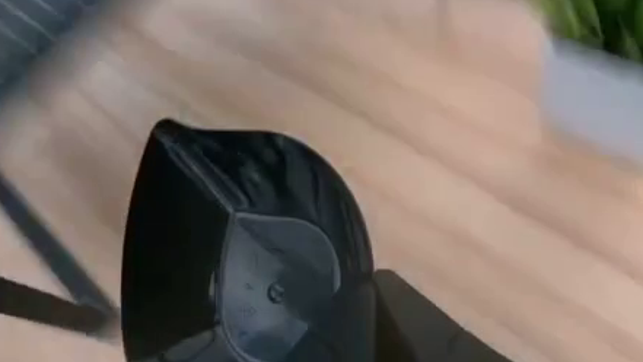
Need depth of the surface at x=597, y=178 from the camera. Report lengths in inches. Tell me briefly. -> The surface at x=597, y=178 has a depth from the camera of 9.1 in.
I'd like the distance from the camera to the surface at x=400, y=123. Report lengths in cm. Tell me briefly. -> From the lens, the surface at x=400, y=123 is about 28.3 cm away.
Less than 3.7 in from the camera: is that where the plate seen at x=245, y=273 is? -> No
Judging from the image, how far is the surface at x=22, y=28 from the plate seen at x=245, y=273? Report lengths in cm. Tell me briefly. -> Straight-line distance, the surface at x=22, y=28 to the plate seen at x=245, y=273: 14.6 cm.
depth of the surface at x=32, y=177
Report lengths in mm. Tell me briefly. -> The distance between the lens and the surface at x=32, y=177 is 356 mm.
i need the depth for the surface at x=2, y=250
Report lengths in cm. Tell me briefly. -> Seen from the camera, the surface at x=2, y=250 lies at a depth of 32.7 cm.
